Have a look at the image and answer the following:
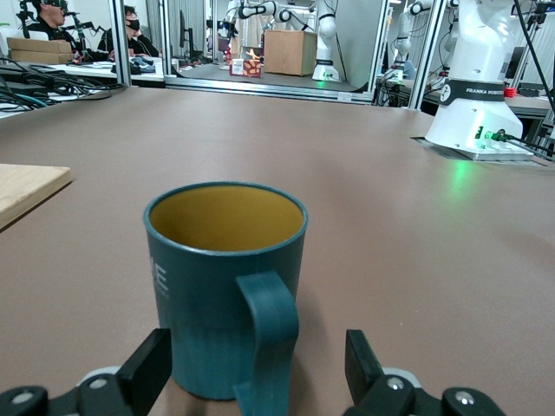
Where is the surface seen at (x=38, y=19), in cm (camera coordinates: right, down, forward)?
(-154.9, -123.3, 214.3)

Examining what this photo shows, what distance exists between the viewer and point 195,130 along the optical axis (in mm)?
730

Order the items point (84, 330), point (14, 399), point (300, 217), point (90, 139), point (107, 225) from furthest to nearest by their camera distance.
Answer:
point (90, 139) → point (107, 225) → point (84, 330) → point (300, 217) → point (14, 399)

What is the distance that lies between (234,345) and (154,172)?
37.7 cm

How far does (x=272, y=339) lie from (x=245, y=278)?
1.02 inches

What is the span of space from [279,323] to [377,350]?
0.118 m

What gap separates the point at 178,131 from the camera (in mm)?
709

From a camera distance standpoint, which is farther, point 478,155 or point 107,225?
point 478,155

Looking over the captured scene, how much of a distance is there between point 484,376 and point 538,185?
1.684ft

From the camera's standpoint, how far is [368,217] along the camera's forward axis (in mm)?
400

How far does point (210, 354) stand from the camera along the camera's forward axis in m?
0.158

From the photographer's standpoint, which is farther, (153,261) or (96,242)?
(96,242)

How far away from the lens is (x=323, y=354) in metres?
0.211

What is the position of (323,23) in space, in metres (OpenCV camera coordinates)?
(0.293, -1.260, 2.238)

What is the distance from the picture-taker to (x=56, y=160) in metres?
0.486

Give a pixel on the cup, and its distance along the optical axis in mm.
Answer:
(216, 286), 139 mm

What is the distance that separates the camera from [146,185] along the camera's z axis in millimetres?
435

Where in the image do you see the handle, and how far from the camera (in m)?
[270, 333], 0.127 m

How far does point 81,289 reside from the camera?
0.248m
